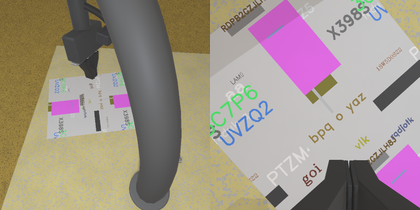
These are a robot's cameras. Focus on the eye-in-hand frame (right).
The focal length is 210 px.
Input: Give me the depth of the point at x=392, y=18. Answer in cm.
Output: Approximately 21.4 cm.
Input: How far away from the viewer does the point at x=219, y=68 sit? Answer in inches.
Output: 8.0 in from the camera.
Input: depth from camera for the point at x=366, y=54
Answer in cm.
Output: That's 21.1 cm.
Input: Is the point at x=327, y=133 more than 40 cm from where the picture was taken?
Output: no
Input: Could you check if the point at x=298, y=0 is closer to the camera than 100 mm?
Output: no
